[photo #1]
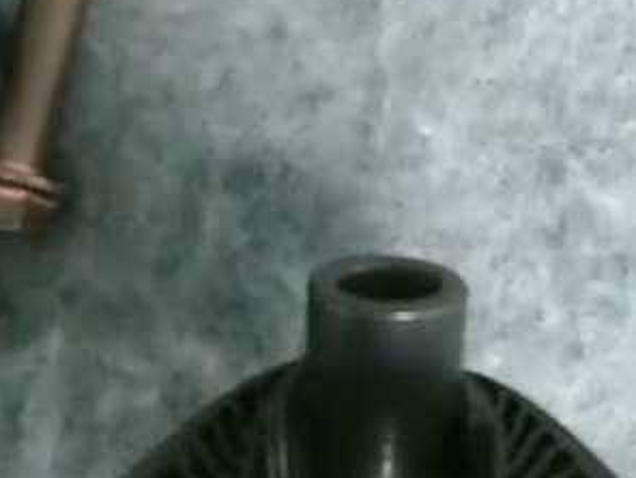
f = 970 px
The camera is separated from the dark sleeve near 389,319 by 106mm.
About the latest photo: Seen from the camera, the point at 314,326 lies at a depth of 113mm.
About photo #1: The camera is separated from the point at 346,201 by 153mm.
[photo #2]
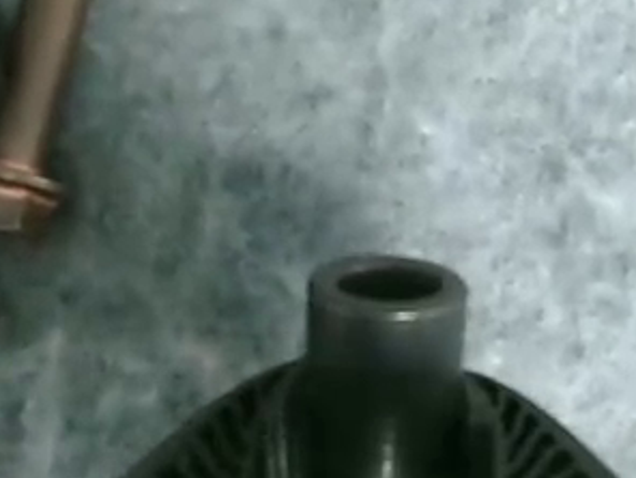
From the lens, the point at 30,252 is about 162mm away.
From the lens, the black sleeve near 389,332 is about 101mm away.
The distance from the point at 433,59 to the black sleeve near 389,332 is 65mm.
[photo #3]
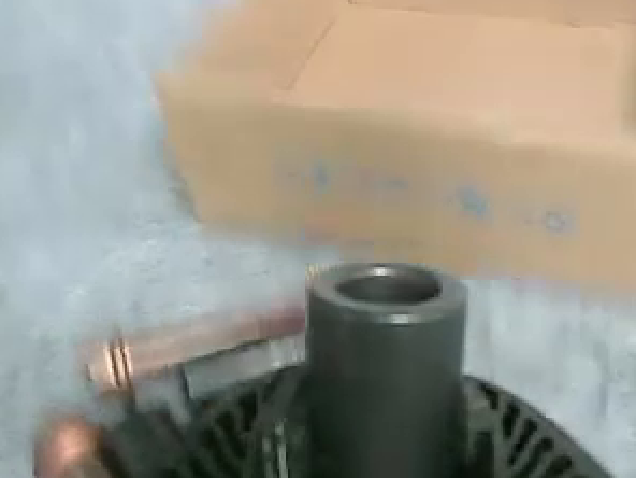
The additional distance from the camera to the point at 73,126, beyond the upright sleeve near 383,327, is 261mm.
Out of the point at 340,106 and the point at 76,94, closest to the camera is the point at 340,106.
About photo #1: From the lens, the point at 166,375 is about 156mm away.
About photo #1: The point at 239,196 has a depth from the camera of 156mm.
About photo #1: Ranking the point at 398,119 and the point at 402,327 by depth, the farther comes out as the point at 398,119.
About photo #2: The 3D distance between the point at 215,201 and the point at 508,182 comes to 47mm.
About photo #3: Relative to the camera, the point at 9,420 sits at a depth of 265mm.
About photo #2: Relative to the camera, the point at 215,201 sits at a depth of 157mm.
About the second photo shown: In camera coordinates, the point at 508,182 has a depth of 150mm.
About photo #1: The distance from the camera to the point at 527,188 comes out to 149mm.
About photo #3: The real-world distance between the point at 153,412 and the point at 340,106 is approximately 90mm.
